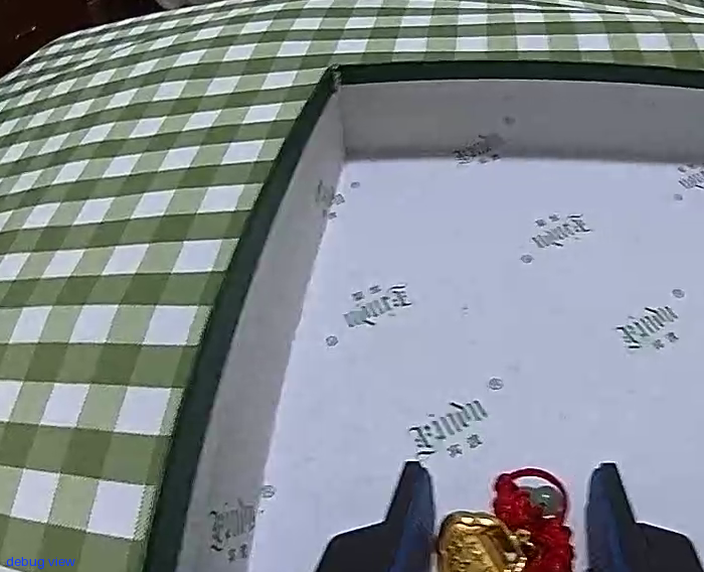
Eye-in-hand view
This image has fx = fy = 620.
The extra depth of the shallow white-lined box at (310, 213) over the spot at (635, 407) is 49 millimeters.
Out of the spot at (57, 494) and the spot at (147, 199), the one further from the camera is the spot at (147, 199).
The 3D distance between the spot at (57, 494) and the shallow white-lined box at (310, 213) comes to 106 millimeters.
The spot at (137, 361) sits 172 millimeters from the camera.
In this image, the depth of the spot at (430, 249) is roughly 179 millimeters.
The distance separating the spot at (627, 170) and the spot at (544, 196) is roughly 33 millimeters.
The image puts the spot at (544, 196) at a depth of 187 millimeters.
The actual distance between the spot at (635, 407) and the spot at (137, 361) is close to 135 millimeters.
